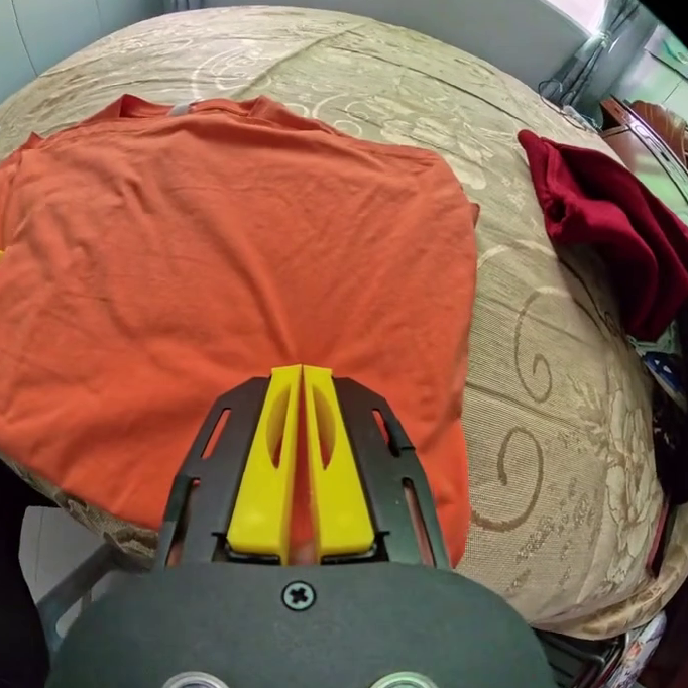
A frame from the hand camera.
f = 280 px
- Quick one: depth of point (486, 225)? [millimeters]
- I'd estimate 357 mm.
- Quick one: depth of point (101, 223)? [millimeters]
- I'd estimate 223 mm.
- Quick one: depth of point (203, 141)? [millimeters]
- I'd estimate 305 mm.
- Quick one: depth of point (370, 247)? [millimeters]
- I'd estimate 284 mm.
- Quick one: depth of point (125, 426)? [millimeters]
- I'd estimate 169 mm.
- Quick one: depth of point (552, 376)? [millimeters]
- I'd estimate 295 mm.
